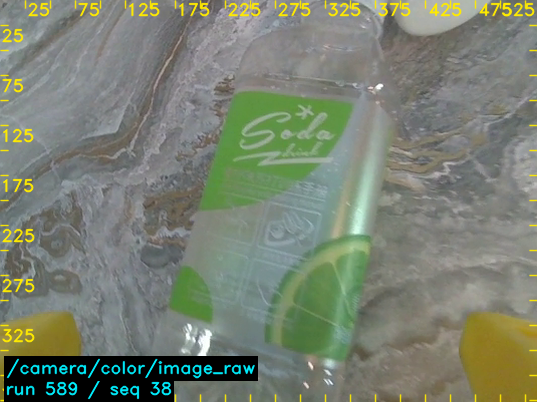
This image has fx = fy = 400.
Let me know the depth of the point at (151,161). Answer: 0.191 meters
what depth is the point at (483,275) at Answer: 0.150 meters
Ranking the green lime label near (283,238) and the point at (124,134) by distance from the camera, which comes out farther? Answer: the point at (124,134)
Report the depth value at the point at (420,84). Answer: 0.173 meters
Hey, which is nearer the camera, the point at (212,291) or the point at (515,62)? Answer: the point at (212,291)
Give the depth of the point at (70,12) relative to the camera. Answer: 0.228 meters
